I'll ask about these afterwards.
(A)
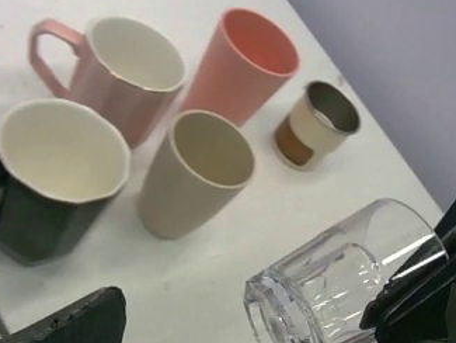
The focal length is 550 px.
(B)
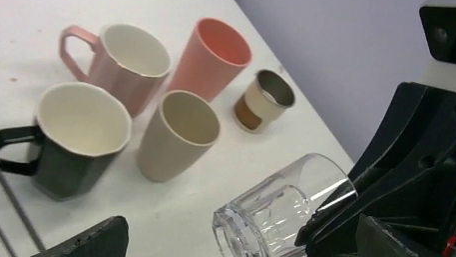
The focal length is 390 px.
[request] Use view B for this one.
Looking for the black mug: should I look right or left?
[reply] left
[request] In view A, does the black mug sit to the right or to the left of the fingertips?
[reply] left
